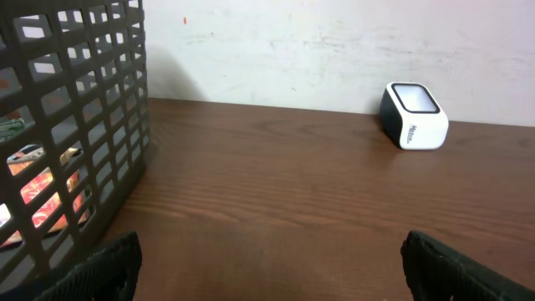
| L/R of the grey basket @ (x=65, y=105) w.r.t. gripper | left |
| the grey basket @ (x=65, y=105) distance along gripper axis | 12.2 cm |
